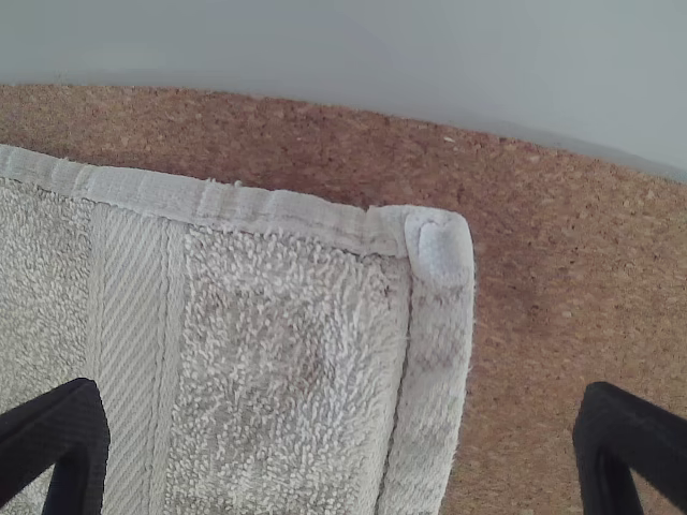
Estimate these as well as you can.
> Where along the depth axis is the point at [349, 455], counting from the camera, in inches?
4.9
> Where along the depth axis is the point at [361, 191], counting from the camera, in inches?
4.8
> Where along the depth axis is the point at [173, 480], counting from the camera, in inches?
5.3
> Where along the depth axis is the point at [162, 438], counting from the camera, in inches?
5.3
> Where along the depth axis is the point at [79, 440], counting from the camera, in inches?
3.4
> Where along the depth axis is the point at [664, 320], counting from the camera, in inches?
4.4
